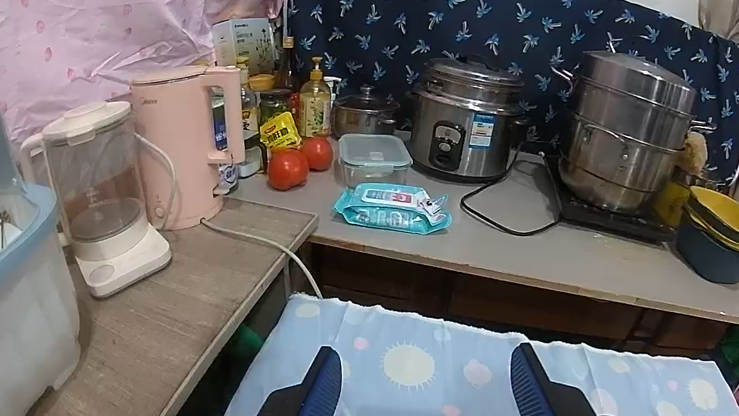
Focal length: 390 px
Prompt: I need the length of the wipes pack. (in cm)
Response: Somewhere around 19.9 cm.

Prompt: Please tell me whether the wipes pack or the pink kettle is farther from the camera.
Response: It's the wipes pack.

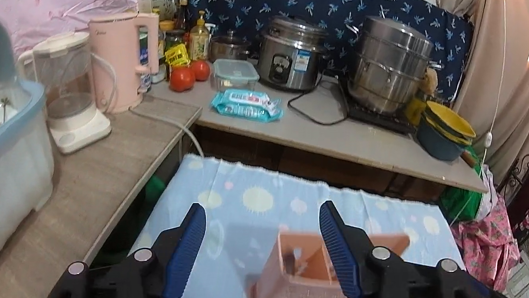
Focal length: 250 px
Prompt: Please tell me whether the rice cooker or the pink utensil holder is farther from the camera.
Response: It's the rice cooker.

